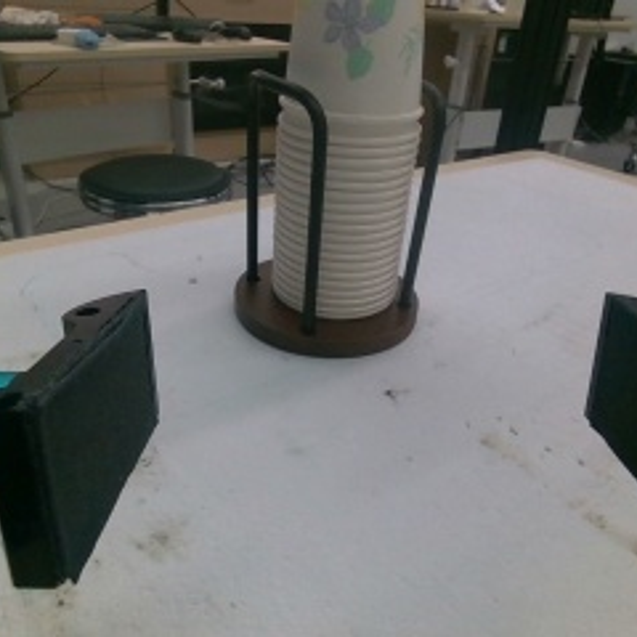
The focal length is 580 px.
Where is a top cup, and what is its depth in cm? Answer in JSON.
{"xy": [354, 62], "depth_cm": 24.8}
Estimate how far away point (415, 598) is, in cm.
18.9
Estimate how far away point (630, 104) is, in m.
3.476
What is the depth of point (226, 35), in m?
1.614
